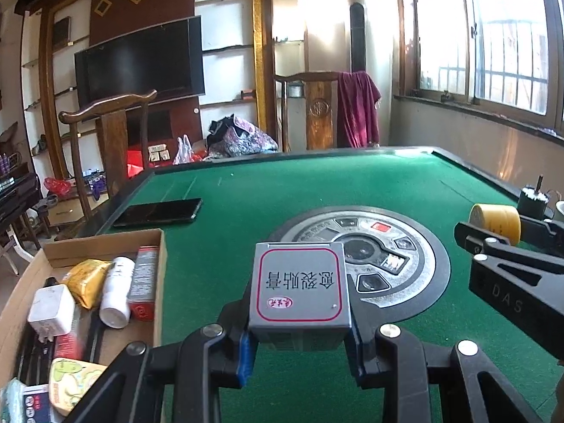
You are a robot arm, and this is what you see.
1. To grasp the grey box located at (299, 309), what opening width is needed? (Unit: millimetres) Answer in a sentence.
To fit around the grey box located at (299, 309), the fingers should spread 34mm.
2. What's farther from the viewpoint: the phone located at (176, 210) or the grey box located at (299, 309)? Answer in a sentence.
Depth comparison of the phone located at (176, 210) and the grey box located at (299, 309): the farther is the phone.
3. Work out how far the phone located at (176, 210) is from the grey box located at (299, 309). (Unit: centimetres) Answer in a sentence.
Going straight from the phone located at (176, 210) to the grey box located at (299, 309) covers 37.9cm.
